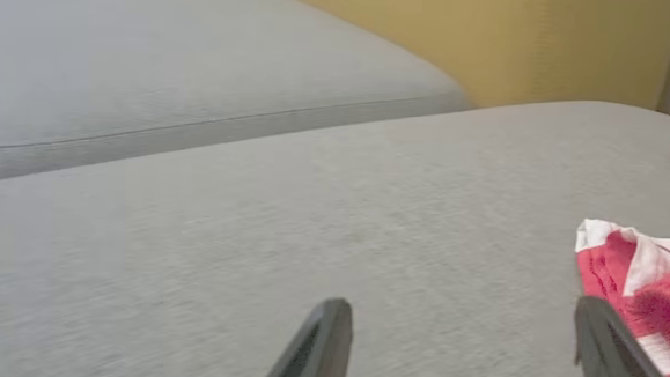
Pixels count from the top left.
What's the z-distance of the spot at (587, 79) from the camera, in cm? 71.2 centimetres
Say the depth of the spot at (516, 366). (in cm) 19.2 centimetres
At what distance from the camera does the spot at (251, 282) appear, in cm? 23.6 centimetres
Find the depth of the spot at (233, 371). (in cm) 19.2 centimetres
